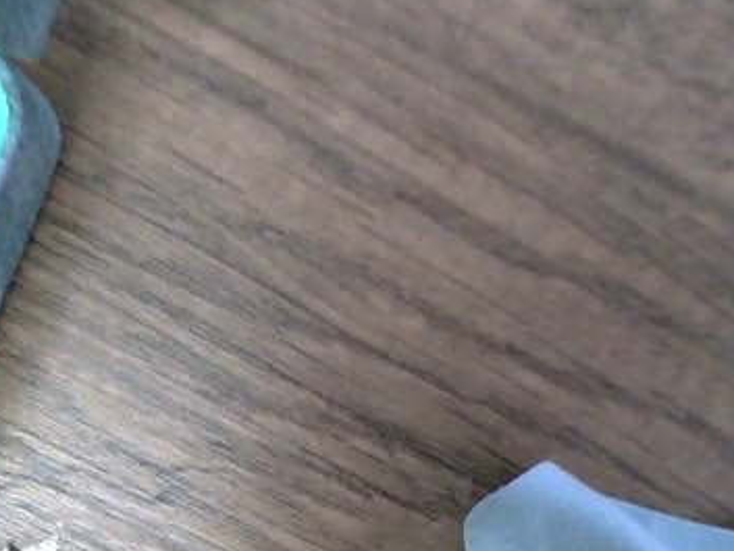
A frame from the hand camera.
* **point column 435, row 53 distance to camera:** 111 mm
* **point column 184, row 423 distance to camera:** 111 mm
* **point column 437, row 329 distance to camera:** 112 mm
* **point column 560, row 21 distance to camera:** 111 mm
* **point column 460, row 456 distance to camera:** 112 mm
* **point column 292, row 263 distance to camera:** 111 mm
